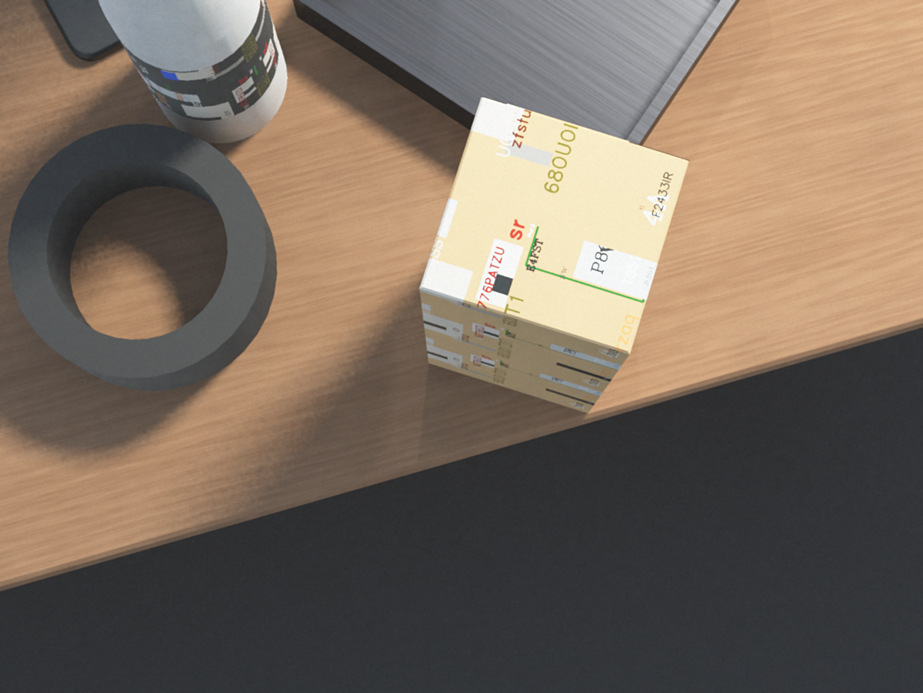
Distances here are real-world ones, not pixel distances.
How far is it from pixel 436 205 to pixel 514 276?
0.701 feet

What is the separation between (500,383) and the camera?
0.812 metres

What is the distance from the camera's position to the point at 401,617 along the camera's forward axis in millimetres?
1630

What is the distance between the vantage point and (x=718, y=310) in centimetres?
82.7

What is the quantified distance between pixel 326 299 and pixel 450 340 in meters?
0.115

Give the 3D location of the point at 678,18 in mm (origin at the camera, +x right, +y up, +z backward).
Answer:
(98, 148, -842)

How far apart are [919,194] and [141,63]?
0.349 m

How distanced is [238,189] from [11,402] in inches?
5.62

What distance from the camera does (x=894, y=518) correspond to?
5.389ft

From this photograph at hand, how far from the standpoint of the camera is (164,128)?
2.586 feet

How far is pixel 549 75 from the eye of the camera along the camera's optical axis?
33.00 inches

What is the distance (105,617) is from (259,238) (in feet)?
3.023

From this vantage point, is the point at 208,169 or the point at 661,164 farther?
the point at 208,169

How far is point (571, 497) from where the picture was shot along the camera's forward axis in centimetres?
164.4

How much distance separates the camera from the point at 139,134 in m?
0.788

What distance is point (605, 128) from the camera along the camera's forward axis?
2.739 feet

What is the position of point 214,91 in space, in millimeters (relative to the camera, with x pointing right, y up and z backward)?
(-100, 103, -755)

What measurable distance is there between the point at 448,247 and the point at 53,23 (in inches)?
11.99

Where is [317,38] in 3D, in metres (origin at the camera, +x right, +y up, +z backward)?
(-0.065, 0.139, -0.843)

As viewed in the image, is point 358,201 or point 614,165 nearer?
point 614,165
